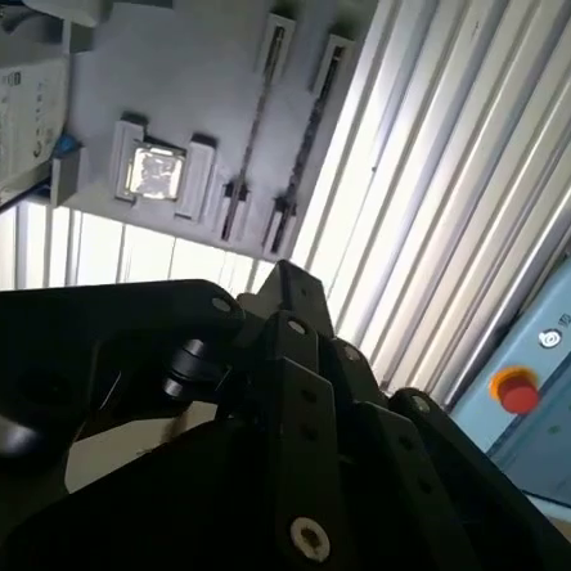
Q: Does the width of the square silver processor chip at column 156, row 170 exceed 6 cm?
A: No.
